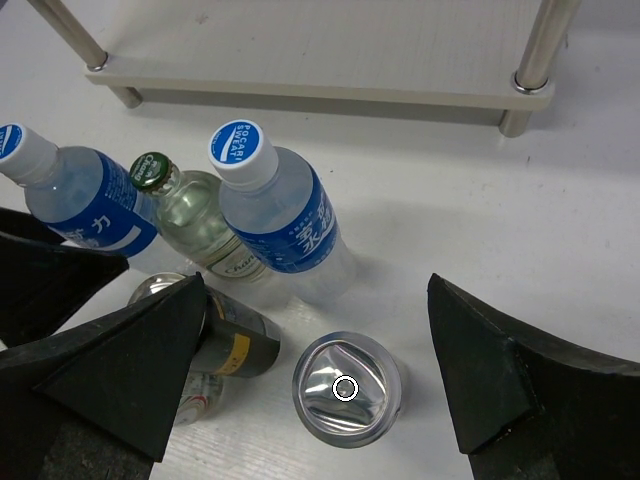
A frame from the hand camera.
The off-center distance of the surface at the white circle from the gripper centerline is 14 mm right.
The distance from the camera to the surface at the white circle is 194 mm.
